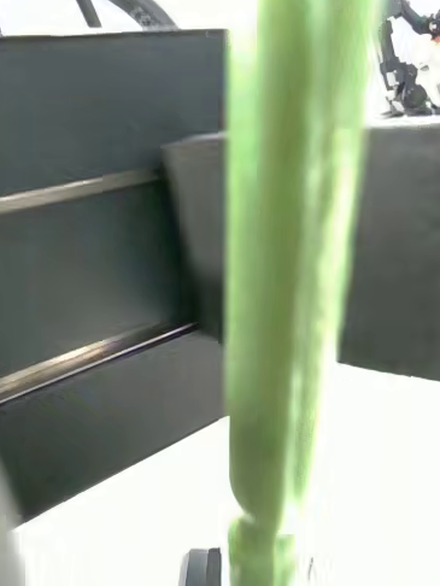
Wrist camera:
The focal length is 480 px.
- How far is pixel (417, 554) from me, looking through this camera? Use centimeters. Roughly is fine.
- Depth: 30 cm.
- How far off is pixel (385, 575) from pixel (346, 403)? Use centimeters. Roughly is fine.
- Around 18 cm, point to point.
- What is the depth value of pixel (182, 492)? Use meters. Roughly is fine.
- Close to 0.49 m.
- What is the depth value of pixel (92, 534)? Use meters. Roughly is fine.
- Somewhere near 0.51 m.
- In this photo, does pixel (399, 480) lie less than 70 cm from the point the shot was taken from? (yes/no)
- Yes.
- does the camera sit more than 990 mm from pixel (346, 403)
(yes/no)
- No.
